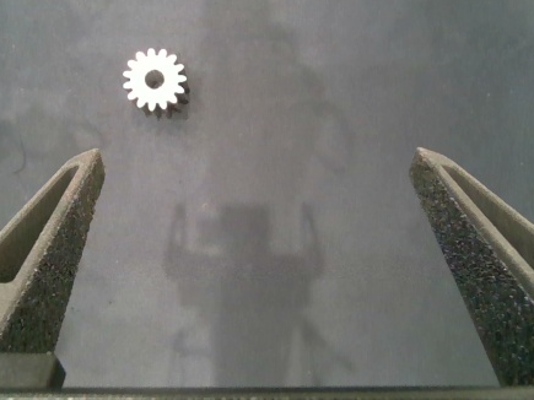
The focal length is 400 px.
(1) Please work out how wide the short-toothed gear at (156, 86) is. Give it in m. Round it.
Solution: 0.05 m
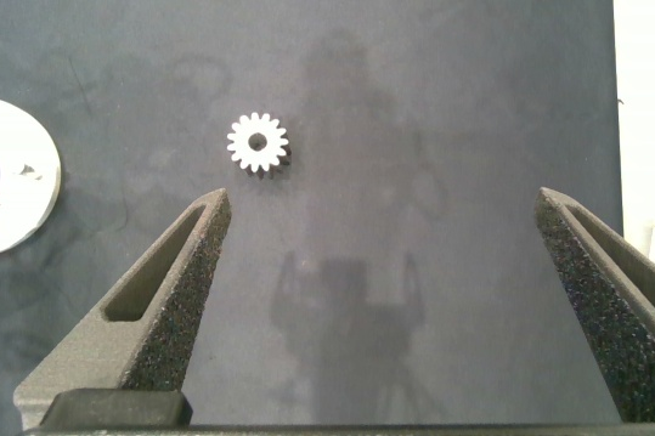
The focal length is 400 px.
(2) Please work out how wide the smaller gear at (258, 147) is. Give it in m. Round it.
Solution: 0.05 m
